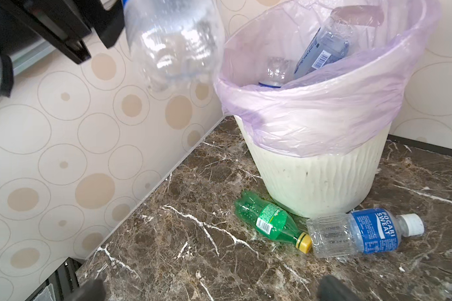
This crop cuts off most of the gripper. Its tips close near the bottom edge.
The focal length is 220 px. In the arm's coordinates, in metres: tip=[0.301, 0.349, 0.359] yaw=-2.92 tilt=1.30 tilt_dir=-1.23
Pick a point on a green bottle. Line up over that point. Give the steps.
Green bottle: at (272, 221)
Going straight down, the gripper lands: below the picture
Gap right in the picture ≈ 0.012 m
Gap up in the picture ≈ 0.193 m
Picture right, in the arm's axes = (cos(yaw), sin(yaw)) = (cos(-2.92), sin(-2.92)) = (-0.976, -0.220)
Picture up, in the arm's axes = (-sin(yaw), cos(yaw)) = (0.220, -0.976)
Move = gap right * picture right + gap up * picture up = 0.012 * (-0.976, -0.220) + 0.193 * (0.220, -0.976) = (0.031, -0.191) m
New position = tip + move = (0.301, 0.349) + (0.031, -0.191) = (0.332, 0.158) m
Distance to move = sqrt(0.031^2 + (-0.191)^2) = 0.193 m
Lined up already (within 0.02 m)? 0.193 >= 0.02, so no
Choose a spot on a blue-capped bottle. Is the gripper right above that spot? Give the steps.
Blue-capped bottle: at (175, 34)
Going straight down, the gripper lands: below the picture
Gap right in the picture ≈ 0.008 m
Gap up in the picture ≈ 0.102 m
Picture right, in the arm's axes = (cos(yaw), sin(yaw)) = (cos(-2.92), sin(-2.92)) = (-0.976, -0.220)
Picture up, in the arm's axes = (-sin(yaw), cos(yaw)) = (0.220, -0.976)
Move = gap right * picture right + gap up * picture up = 0.008 * (-0.976, -0.220) + 0.102 * (0.220, -0.976) = (0.015, -0.101) m
New position = tip + move = (0.301, 0.349) + (0.015, -0.101) = (0.316, 0.248) m
Distance to move = sqrt(0.015^2 + (-0.101)^2) = 0.102 m
Lined up (within 0.02 m)? 0.102 >= 0.02, so no
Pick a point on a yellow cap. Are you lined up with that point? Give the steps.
Yellow cap: at (305, 243)
Going straight down, the gripper lands: below the picture
Gap right in the picture ≈ 0.057 m
Gap up in the picture ≈ 0.152 m
Picture right, in the arm's axes = (cos(yaw), sin(yaw)) = (cos(-2.92), sin(-2.92)) = (-0.976, -0.220)
Picture up, in the arm's axes = (-sin(yaw), cos(yaw)) = (0.220, -0.976)
Move = gap right * picture right + gap up * picture up = 0.057 * (-0.976, -0.220) + 0.152 * (0.220, -0.976) = (-0.022, -0.161) m
New position = tip + move = (0.301, 0.349) + (-0.022, -0.161) = (0.279, 0.188) m
Distance to move = sqrt((-0.022)^2 + (-0.161)^2) = 0.162 m
Lined up (within 0.02 m)? 0.162 >= 0.02, so no
